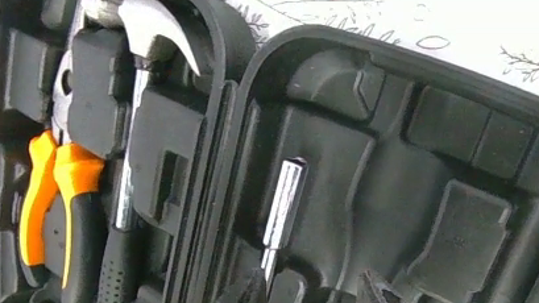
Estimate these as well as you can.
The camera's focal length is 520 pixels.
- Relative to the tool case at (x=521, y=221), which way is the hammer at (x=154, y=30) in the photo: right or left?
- left
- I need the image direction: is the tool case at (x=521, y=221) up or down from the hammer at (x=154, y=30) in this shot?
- down
